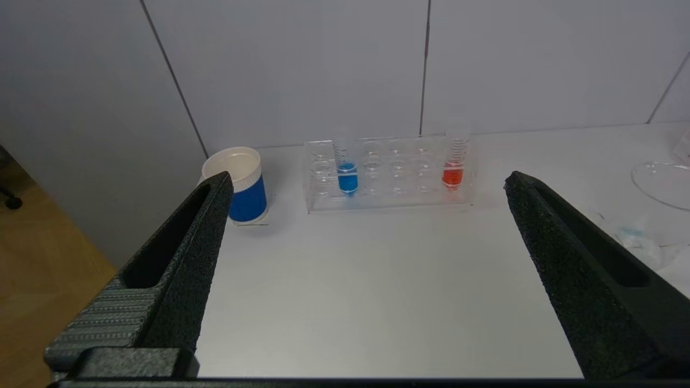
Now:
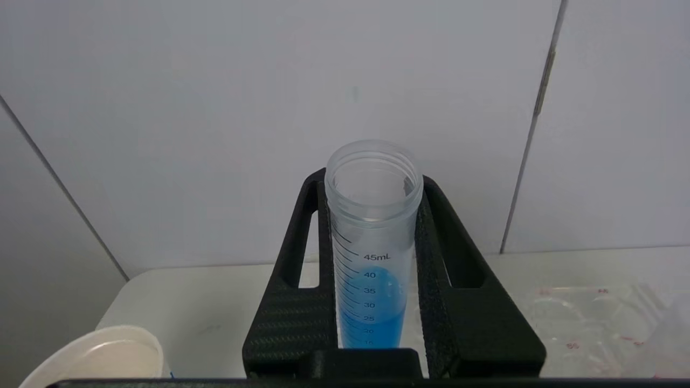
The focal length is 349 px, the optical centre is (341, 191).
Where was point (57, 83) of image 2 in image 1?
[183, 28]
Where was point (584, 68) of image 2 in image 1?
[450, 19]
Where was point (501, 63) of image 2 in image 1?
[409, 16]
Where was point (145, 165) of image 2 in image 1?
[224, 75]
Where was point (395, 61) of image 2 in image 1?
[356, 16]
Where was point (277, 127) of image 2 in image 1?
[297, 52]
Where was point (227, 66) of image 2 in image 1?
[273, 18]
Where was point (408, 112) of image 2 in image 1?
[365, 43]
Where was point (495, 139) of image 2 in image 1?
[411, 58]
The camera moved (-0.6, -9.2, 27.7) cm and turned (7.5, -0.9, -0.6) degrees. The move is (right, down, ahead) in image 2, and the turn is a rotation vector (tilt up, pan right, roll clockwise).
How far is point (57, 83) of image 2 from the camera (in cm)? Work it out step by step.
In image 1: (183, 28)
Lens distortion: small
With the camera's turn undone = (183, 28) rotated by (-7.5, 0.9, 0.6) degrees = (199, 80)
Shift in x = 199 - 57 = 142 px
Pixels from centre = 199 - 341 = -142 px
Depth = (focal length * move right - pixels from centre * move ahead) / shift = (349 * (-0.6) - (-142) * 27.7) / 142 = (-209.4 - (-3933.4)) / 142 = 3724 / 142 = 26.2 cm
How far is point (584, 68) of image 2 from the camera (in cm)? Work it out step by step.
In image 1: (450, 19)
Lens distortion: small
With the camera's turn undone = (450, 19) rotated by (-7.5, 0.9, 0.6) degrees = (452, 73)
Shift in x = 452 - 584 = -132 px
Pixels from centre = 452 - 341 = 111 px
Depth = (focal length * move right - pixels from centre * move ahead) / shift = (349 * (-0.6) - 111 * 27.7) / (-132) = (-209.4 - 3074.7) / (-132) = -3284.1 / (-132) = 24.9 cm
